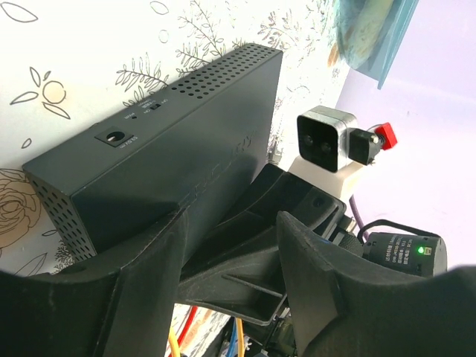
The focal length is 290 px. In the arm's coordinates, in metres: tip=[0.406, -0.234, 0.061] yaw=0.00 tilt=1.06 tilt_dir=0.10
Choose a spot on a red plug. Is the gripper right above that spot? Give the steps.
Red plug: pixel (384, 130)
Spot straight below the gripper: (191, 199)
Gap right in the picture ≈ 0.126 m
Gap up in the picture ≈ -0.004 m
Picture right, in the arm's axes = (cos(yaw), sin(yaw)) = (cos(0.00), sin(0.00)) = (1.000, 0.000)
Picture up, in the arm's axes = (-sin(yaw), cos(yaw)) = (0.000, 1.000)
Move = gap right · picture right + gap up · picture up = 0.126 · (1.000, 0.000) + (-0.004) · (0.000, 1.000) = (0.126, -0.004) m
New position = tip + move = (0.406, -0.234) + (0.126, -0.004) = (0.532, -0.238) m
Distance to move = √(0.126² + (-0.004)²) = 0.126 m
Lined up (within 0.02 m)? 0.126 ≥ 0.02, so no
